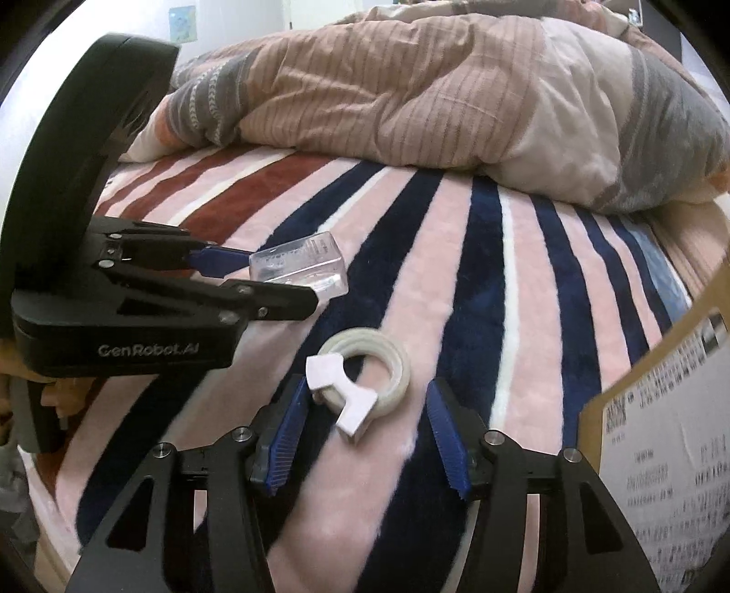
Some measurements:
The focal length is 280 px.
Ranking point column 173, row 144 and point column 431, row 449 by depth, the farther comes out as point column 173, row 144.
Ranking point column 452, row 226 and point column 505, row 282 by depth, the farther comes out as point column 452, row 226.
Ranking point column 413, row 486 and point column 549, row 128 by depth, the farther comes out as point column 549, row 128.
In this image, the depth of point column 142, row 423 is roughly ten centimetres.
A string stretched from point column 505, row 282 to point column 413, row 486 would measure fourteen centimetres.
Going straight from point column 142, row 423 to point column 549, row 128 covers forty centimetres.
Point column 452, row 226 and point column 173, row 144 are forty-nine centimetres apart.
